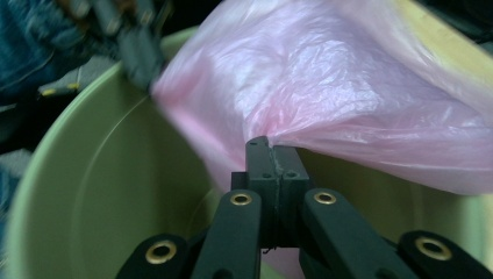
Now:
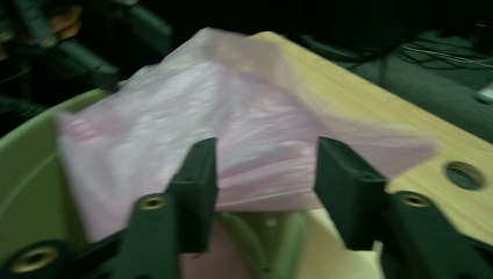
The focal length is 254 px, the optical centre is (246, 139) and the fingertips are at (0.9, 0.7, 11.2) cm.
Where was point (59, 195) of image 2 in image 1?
[148, 135]
